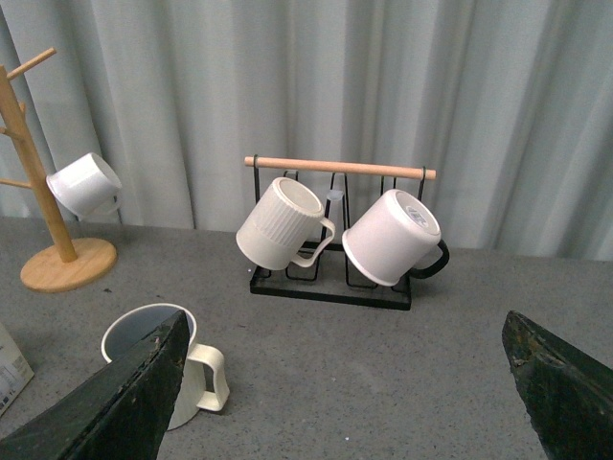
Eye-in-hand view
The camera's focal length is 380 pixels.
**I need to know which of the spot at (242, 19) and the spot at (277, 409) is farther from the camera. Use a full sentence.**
Between the spot at (242, 19) and the spot at (277, 409), the greater distance from the camera belongs to the spot at (242, 19).

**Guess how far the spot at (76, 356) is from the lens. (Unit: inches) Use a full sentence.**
From the viewpoint of this photo, the spot at (76, 356) is 18 in away.

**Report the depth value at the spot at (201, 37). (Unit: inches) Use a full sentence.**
The camera is separated from the spot at (201, 37) by 21 in.

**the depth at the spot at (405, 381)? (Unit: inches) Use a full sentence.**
The scene depth at the spot at (405, 381) is 17 in.

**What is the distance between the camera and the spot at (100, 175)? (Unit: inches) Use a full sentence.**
The distance from the camera to the spot at (100, 175) is 20 in.

